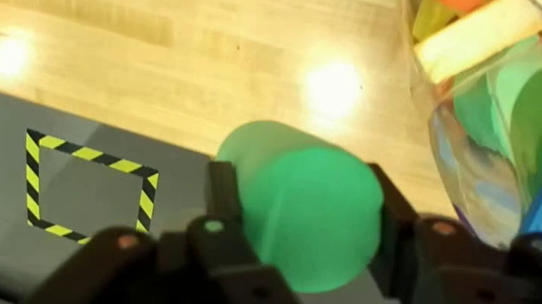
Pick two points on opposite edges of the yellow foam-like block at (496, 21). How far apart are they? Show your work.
Actual size ≈ 2.3 cm
Endpoints: (487, 4), (509, 45)
Size in pixels = √((509 − 487)² + (45 − 4)²) = 47 px
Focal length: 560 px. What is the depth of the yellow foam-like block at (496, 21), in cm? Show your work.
Depth = focal length × actual size / size in pixels = 560 × 2.3 / 47 = 27.4 cm
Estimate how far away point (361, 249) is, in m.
0.15
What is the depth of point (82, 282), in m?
0.10
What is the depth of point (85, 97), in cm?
53.5
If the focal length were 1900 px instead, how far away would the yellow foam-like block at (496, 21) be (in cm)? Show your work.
Depth = focal length × actual size / size in pixels = 1900 × 2.3 / 47 = 93.0 cm
